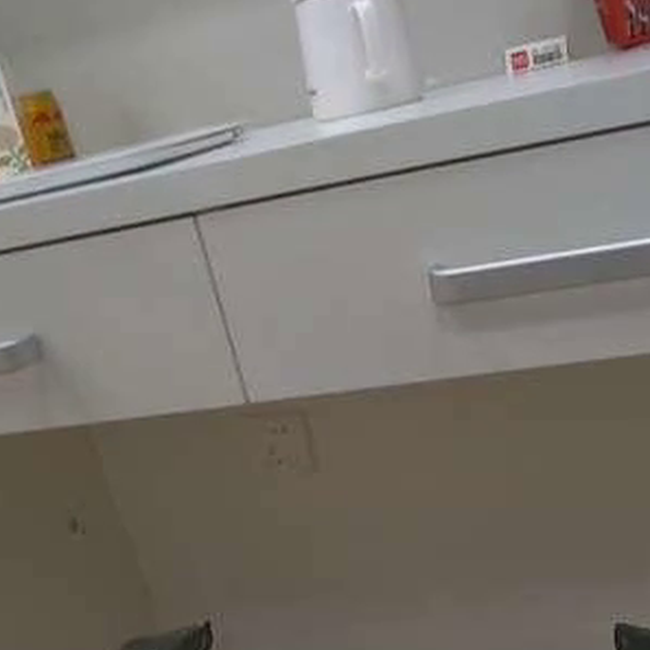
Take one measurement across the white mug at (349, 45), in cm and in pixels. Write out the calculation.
Actual span ≈ 8.1 cm
Endpoints: (302, 57), (406, 31)
Apparent span = √((406 − 302)² + (57 − 31)²) = 107 px
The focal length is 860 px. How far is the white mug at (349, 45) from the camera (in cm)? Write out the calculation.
Depth = focal length × actual span / apparent span = 860 × 8.1 / 107 = 65.1 cm
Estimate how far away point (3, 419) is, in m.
0.58
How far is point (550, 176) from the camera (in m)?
0.44
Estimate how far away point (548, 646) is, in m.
1.16
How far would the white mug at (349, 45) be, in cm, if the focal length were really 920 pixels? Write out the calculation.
Depth = focal length × actual span / apparent span = 920 × 8.1 / 107 = 69.6 cm
